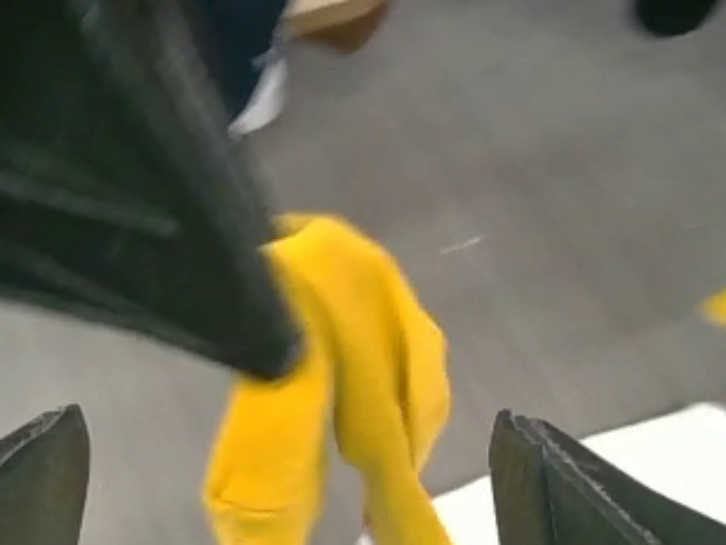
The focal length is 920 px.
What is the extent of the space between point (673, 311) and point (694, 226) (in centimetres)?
7.3

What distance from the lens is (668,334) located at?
53.9 centimetres

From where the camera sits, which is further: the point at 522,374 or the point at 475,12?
the point at 475,12

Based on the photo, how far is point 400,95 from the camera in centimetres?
63.1

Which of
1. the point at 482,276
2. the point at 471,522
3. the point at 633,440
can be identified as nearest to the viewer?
the point at 471,522

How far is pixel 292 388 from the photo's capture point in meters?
0.184

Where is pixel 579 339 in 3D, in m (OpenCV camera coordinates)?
(0.122, 0.039, 0.528)

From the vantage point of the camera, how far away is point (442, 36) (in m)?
0.671

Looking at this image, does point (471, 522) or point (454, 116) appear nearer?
point (471, 522)

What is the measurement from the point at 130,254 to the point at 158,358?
1.084 feet

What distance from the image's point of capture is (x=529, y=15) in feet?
2.289

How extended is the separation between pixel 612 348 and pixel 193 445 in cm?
24.1

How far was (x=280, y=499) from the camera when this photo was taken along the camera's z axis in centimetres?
18.5

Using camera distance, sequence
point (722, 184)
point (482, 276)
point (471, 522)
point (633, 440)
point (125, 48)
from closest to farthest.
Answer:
point (125, 48)
point (471, 522)
point (633, 440)
point (482, 276)
point (722, 184)

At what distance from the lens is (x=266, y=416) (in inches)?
7.18

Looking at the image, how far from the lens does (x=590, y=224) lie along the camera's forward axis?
58.2 cm

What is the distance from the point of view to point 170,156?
154 mm

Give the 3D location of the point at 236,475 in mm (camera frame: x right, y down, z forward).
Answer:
(-26, 41, 184)

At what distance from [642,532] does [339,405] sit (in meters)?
0.115

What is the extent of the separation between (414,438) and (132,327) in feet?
0.268

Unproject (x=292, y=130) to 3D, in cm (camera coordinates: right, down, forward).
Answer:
(-4.6, -9.1, 59.8)

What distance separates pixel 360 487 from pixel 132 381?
0.131 metres

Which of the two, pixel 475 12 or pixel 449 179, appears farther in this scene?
pixel 475 12
